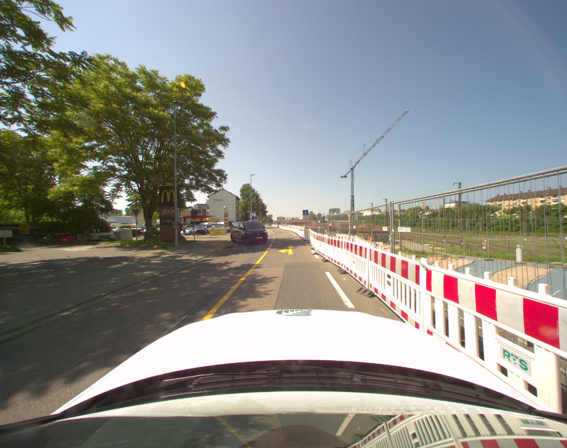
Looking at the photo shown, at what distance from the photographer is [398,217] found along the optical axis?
4681mm

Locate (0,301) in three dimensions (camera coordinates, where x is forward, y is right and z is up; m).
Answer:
(4.97, -6.10, -1.66)

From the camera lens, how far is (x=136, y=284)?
6545 millimetres

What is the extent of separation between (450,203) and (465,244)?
26.4 metres

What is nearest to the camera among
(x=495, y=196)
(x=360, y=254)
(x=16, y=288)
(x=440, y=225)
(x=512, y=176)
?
(x=512, y=176)

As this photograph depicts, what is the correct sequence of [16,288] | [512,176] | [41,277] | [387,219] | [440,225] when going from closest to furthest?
[512,176], [440,225], [387,219], [16,288], [41,277]

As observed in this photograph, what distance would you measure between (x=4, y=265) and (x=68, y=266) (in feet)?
10.7

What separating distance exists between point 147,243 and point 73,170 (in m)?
7.60

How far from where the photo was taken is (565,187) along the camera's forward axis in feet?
5.60

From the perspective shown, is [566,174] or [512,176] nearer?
[566,174]

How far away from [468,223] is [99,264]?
11.8 m

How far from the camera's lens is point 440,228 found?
130 inches

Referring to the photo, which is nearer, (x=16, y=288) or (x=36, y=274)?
(x=16, y=288)

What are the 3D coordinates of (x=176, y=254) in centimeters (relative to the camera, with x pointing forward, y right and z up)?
(1192, -567, -164)

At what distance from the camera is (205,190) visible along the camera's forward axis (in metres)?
21.2

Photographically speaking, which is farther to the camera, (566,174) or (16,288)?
(16,288)

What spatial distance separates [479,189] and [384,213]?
7.30 feet

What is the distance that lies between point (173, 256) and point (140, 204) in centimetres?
841

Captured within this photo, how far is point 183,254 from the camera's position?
1238cm

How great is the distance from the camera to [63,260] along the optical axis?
1053 centimetres

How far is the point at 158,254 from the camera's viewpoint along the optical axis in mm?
12136

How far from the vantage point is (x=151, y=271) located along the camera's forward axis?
8.01 m

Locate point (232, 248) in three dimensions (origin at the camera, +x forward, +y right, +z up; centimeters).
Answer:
(1619, -373, -178)
